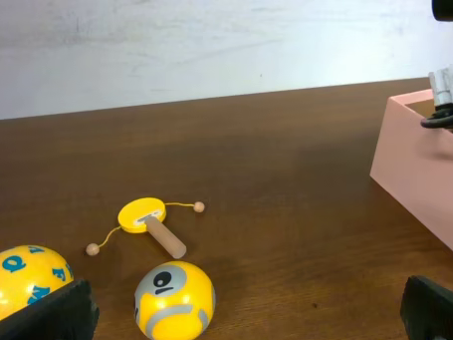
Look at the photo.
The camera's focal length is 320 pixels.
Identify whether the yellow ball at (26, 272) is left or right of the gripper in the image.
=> Looks like left.
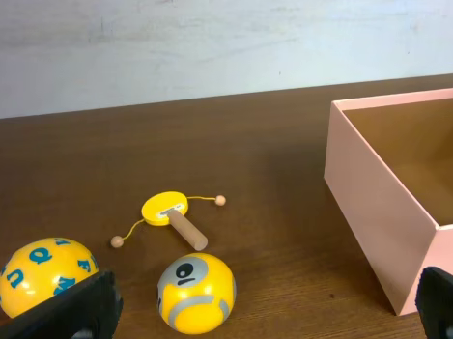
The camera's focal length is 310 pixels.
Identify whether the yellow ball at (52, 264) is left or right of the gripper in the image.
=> Looks like left.
